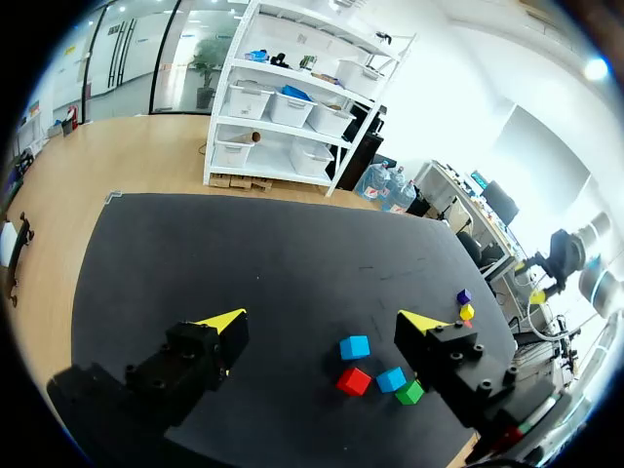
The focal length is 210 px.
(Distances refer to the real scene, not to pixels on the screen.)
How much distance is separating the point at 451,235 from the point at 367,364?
0.742 m

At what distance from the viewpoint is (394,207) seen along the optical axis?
2.065 metres

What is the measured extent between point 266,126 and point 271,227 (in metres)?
1.110

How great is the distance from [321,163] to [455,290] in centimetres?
143.7

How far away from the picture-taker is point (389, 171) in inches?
85.11

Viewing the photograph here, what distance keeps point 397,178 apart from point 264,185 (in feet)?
4.475

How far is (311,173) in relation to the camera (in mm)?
1688

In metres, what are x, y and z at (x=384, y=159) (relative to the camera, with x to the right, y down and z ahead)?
(0.769, -0.957, 2.277)

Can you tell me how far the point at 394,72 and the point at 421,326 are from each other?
170.3 centimetres

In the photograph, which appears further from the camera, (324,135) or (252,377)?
(324,135)

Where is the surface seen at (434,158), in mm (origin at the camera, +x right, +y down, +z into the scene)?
(1625, -1148, 2466)

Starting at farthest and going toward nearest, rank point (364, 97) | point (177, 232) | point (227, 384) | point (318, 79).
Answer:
point (364, 97)
point (318, 79)
point (177, 232)
point (227, 384)

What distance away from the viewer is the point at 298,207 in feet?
1.477

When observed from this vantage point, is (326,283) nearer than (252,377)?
No

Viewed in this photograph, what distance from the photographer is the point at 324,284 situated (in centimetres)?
34.1

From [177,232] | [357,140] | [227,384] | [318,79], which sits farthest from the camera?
[357,140]

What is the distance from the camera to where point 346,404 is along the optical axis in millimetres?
212

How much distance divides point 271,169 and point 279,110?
1.648 ft

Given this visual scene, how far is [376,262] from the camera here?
0.435 m

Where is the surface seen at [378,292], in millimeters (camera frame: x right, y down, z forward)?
(112, 104, 379)

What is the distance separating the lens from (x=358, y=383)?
0.214 metres

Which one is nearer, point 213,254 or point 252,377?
point 252,377

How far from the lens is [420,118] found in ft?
6.592
